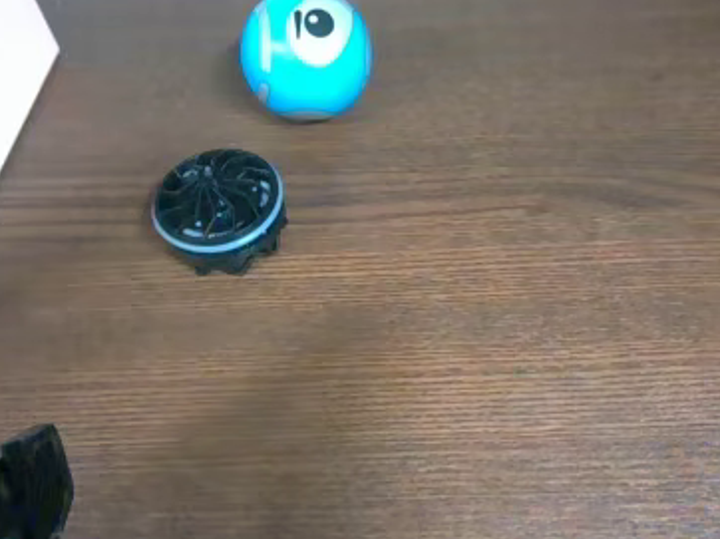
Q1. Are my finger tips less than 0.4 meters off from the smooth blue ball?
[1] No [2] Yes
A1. 2

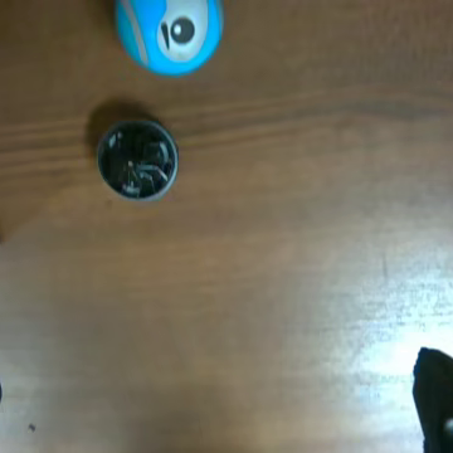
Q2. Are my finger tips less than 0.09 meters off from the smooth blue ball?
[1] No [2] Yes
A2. 1

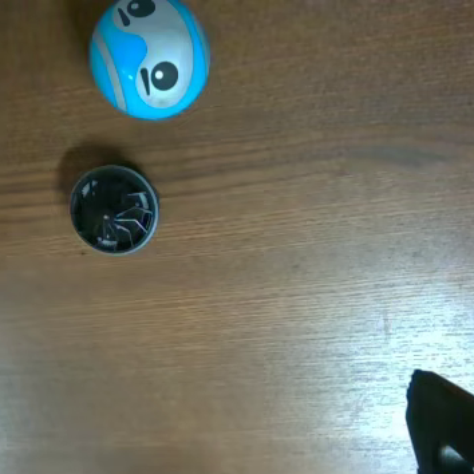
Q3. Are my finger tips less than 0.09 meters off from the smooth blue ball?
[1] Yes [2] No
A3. 2

